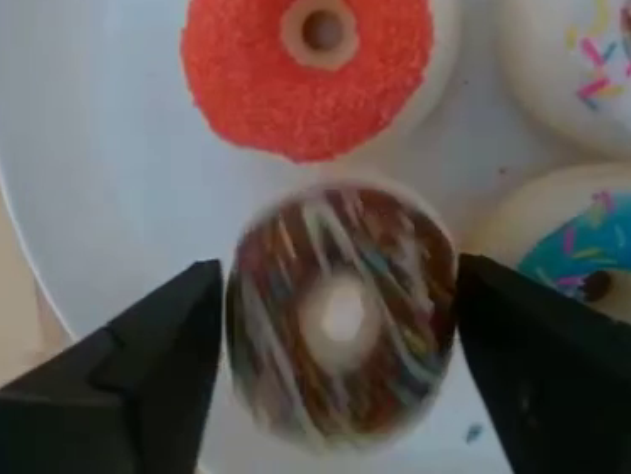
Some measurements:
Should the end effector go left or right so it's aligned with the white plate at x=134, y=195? left
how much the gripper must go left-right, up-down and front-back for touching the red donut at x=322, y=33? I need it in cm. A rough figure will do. 0 left, 5 up, 0 forward
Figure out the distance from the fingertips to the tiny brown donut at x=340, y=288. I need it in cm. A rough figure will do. 2
